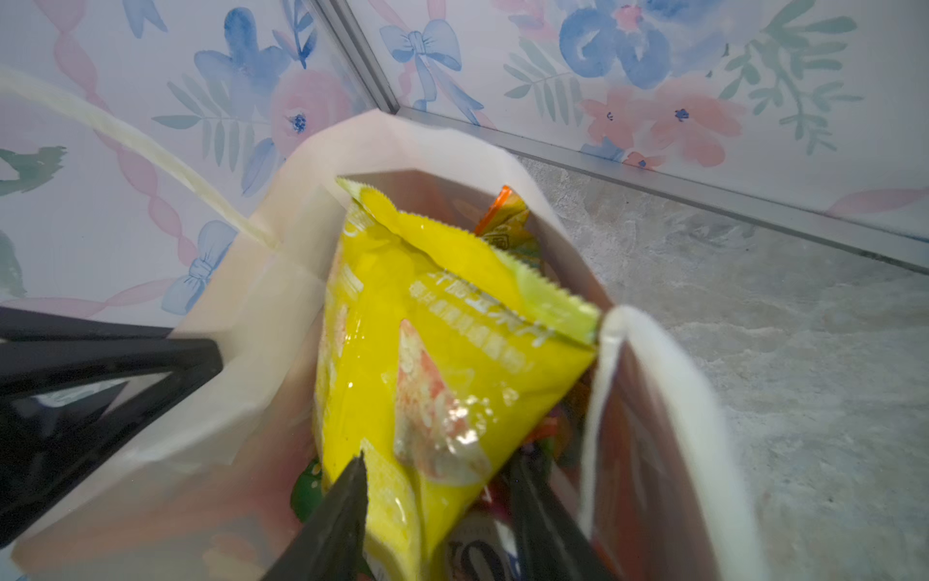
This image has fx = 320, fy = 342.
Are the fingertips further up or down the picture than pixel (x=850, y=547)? up
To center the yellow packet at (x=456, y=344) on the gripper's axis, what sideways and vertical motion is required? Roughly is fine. right by 1 centimeter; up by 4 centimeters
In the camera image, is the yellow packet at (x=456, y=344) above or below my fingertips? above
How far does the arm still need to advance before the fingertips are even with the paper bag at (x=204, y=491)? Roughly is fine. around 4 centimeters
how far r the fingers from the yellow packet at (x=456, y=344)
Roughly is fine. around 4 centimeters
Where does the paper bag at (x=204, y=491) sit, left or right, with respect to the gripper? left
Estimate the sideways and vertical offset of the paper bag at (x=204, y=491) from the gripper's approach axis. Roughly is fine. left by 12 centimeters and down by 7 centimeters
